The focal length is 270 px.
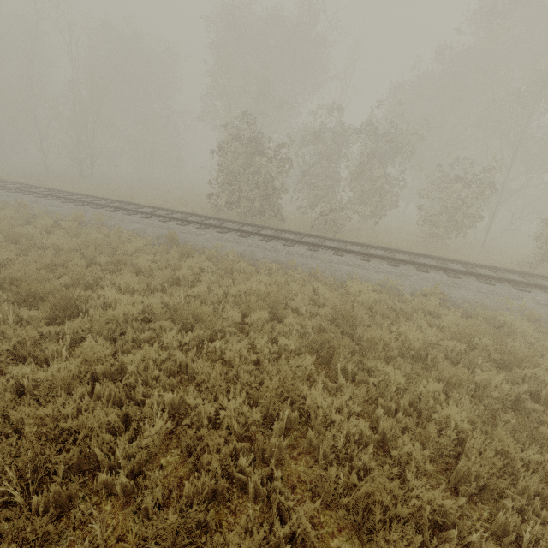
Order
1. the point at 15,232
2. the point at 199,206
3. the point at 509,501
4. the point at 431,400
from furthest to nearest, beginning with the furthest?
1. the point at 199,206
2. the point at 15,232
3. the point at 431,400
4. the point at 509,501

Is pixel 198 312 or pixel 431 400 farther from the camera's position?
pixel 198 312

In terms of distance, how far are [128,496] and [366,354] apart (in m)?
4.30

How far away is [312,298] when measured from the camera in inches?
308

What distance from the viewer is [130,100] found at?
3434cm

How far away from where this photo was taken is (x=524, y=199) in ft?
79.4

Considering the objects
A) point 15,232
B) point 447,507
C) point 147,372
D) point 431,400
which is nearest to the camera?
point 447,507

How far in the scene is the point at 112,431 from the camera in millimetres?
3652

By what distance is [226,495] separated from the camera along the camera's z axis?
2.93m

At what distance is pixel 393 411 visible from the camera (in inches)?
170

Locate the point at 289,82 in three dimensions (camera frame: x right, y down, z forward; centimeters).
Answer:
(150, -1807, 2588)

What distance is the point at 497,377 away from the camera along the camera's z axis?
4840 mm

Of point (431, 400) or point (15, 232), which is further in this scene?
point (15, 232)

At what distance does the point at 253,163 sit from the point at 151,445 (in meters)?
14.4

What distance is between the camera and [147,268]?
26.6 ft

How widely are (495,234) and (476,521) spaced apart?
969 inches

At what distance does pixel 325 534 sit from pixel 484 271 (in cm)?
1127

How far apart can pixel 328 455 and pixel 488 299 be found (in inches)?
302

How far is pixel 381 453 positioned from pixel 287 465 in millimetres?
1351

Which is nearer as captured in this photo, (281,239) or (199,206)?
(281,239)

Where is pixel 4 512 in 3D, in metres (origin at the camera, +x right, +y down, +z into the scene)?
(-2.60, 2.30, 2.64)

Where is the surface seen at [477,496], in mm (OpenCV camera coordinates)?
(2521, 2754, 3396)
